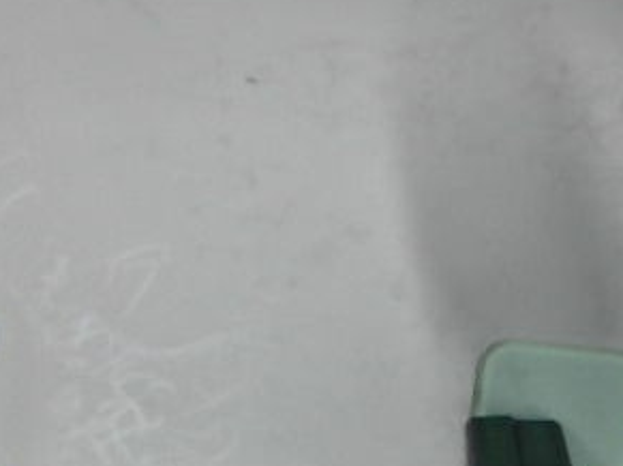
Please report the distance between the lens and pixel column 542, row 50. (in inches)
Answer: 5.7 in
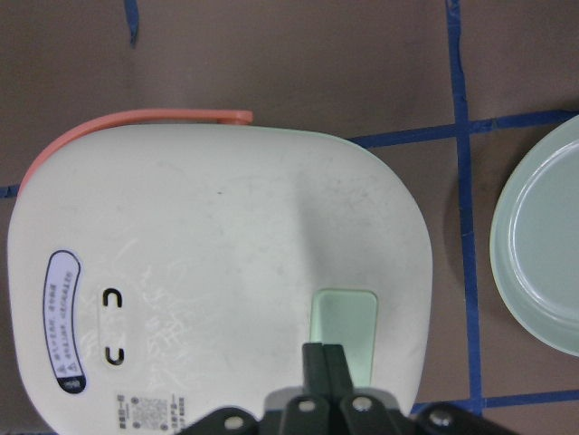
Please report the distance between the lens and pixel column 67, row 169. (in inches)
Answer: 6.6 in
